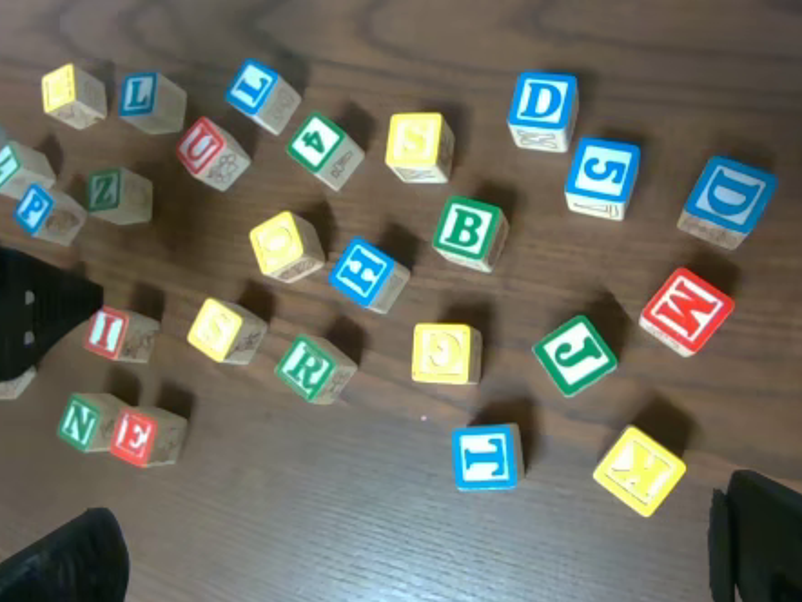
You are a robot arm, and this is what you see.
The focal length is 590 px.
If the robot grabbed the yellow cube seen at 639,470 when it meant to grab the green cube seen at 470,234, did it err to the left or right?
right
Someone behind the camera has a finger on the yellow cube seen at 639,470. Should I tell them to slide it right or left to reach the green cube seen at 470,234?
left
